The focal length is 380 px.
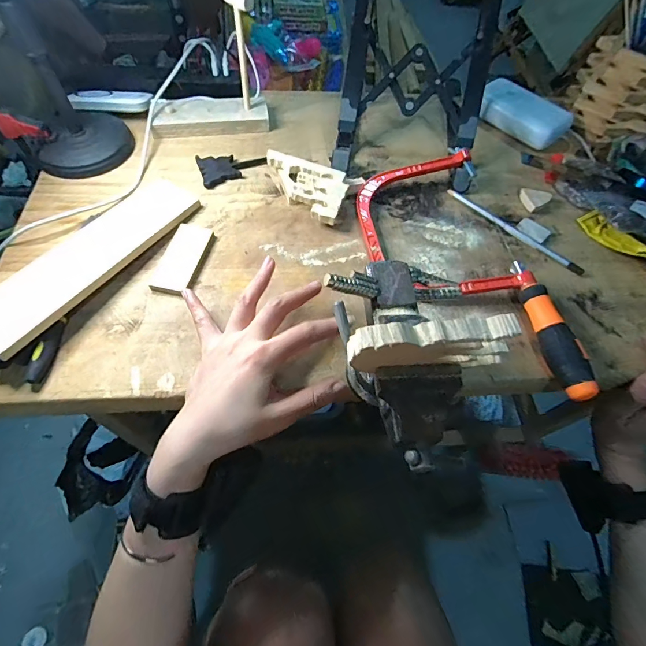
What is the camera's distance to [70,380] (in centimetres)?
31.0

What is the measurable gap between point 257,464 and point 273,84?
1.08 m

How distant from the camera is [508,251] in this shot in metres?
0.41

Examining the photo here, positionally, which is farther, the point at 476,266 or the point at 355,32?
the point at 355,32

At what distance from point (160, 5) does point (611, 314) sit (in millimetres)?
1751

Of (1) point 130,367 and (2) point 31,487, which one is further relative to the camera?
(2) point 31,487

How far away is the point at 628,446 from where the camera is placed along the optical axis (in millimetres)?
370

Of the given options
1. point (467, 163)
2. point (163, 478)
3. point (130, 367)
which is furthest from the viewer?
point (467, 163)

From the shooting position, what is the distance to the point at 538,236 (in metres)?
0.42

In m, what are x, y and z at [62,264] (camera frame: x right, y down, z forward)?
(-0.240, -0.054, 0.351)

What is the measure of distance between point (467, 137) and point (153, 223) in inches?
14.69

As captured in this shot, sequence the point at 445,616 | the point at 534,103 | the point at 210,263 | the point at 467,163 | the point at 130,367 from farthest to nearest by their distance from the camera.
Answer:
1. the point at 445,616
2. the point at 534,103
3. the point at 467,163
4. the point at 210,263
5. the point at 130,367

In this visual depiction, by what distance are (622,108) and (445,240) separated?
0.30 meters

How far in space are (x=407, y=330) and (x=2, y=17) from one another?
172.2 centimetres

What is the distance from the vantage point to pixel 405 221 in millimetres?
425

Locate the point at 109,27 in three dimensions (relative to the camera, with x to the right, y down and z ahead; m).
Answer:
(-0.762, -1.055, 1.363)

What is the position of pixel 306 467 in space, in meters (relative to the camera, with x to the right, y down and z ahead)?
(-0.037, 0.327, 0.865)

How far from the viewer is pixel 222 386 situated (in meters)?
0.27

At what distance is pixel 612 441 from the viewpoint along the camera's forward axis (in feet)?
1.25

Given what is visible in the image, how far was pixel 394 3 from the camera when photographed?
1.76 metres

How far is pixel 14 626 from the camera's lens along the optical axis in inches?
26.97

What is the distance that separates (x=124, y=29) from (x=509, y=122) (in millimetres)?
1527

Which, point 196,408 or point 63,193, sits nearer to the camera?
point 196,408
